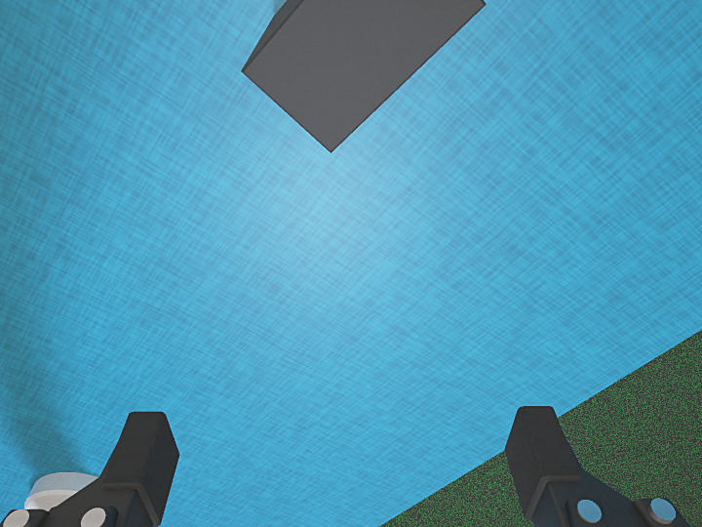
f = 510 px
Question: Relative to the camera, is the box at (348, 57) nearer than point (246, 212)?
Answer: Yes.

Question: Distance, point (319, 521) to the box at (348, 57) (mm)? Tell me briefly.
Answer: A string stretched from point (319, 521) to the box at (348, 57) would measure 494 mm.

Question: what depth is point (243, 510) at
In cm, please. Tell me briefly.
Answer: The depth of point (243, 510) is 51.3 cm.

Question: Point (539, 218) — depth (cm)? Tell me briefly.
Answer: The camera sees point (539, 218) at a depth of 30.7 cm.

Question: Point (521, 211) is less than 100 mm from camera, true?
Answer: No.

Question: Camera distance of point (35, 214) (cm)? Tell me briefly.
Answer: The camera sees point (35, 214) at a depth of 30.5 cm.

